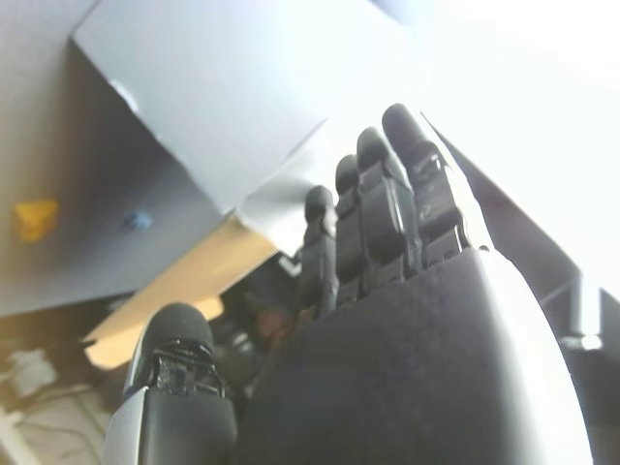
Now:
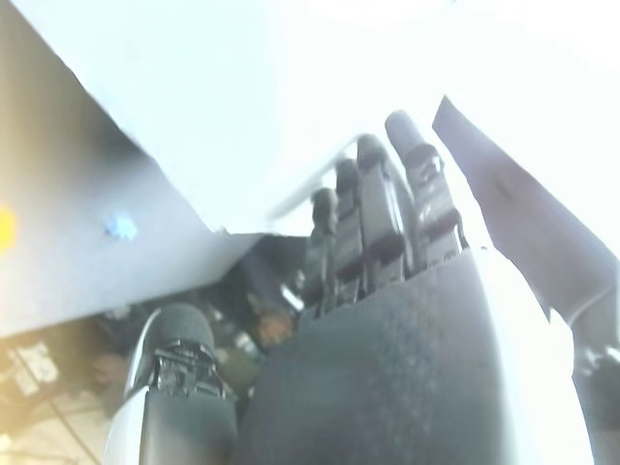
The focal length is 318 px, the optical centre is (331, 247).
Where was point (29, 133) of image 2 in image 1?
[80, 139]
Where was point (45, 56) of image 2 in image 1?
[100, 83]
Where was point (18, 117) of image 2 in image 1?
[74, 127]
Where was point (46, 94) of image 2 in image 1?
[97, 110]
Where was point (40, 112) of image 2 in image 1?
[90, 124]
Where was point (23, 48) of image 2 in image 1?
[86, 77]
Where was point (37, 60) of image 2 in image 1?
[94, 86]
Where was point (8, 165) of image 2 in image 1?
[60, 164]
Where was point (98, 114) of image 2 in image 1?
[133, 126]
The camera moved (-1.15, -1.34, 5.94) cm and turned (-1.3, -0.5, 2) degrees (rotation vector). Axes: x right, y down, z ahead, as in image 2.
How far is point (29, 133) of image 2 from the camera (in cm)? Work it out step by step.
Same point in image 1: (80, 139)
Lens distortion: too large to triangulate
Depth ≈ 21.2 cm
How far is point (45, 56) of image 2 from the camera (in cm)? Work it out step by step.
Same point in image 1: (100, 83)
Lens distortion: too large to triangulate
Depth ≈ 18.4 cm
